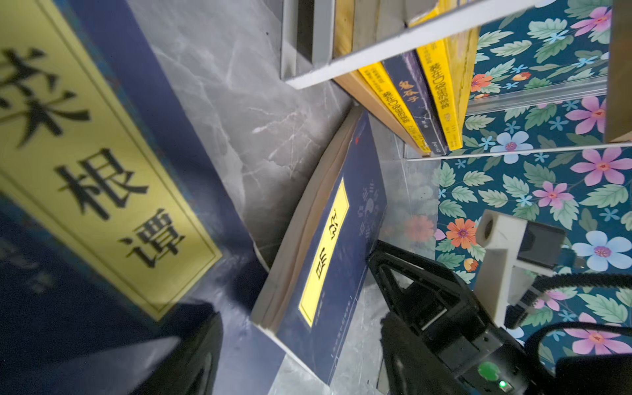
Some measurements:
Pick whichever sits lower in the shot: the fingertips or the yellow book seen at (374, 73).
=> The fingertips
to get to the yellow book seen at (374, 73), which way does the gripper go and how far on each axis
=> Right by 0.044 m, up by 0.092 m and forward by 0.085 m
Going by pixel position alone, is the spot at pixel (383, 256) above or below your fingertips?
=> Above
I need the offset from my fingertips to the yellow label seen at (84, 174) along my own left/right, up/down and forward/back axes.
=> Left by 0.056 m, up by 0.068 m and back by 0.007 m
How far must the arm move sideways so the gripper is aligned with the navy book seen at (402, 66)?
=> Right by 0.058 m
